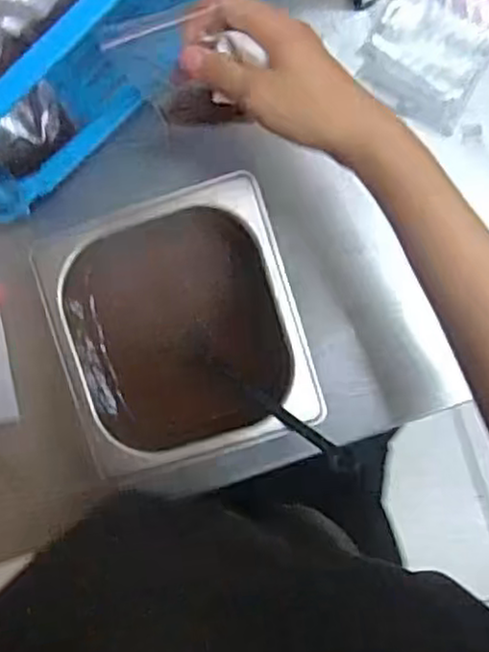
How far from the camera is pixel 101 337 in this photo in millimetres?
530

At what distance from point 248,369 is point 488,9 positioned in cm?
32.2

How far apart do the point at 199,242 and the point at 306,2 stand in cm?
23.6

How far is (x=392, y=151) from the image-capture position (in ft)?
1.353

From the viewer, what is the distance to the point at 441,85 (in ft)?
1.915

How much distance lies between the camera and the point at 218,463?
1.796 feet

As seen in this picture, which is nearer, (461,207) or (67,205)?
(461,207)

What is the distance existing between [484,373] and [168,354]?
0.770ft

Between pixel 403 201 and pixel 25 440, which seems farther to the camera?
pixel 25 440

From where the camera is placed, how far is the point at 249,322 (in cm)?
53.1

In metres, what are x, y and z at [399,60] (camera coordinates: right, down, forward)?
(0.116, -0.200, 0.582)

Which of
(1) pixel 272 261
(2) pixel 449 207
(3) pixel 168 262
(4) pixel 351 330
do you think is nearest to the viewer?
(2) pixel 449 207

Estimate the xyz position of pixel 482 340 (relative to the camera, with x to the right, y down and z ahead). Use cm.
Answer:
(12.8, 0.9, 39.8)

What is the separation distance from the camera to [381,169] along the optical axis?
1.350 feet

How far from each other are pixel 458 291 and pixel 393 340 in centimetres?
19.6

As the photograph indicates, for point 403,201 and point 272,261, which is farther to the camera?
point 272,261

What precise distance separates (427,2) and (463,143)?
10.6 cm

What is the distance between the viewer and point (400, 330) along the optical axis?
59.3 centimetres

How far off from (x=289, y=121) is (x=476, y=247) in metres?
0.124

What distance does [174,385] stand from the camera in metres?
0.538

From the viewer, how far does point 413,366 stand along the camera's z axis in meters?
0.594

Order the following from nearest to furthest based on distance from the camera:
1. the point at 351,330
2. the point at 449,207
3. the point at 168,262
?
the point at 449,207 < the point at 168,262 < the point at 351,330

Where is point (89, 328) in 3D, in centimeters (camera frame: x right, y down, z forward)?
(-11.7, 0.3, 52.7)
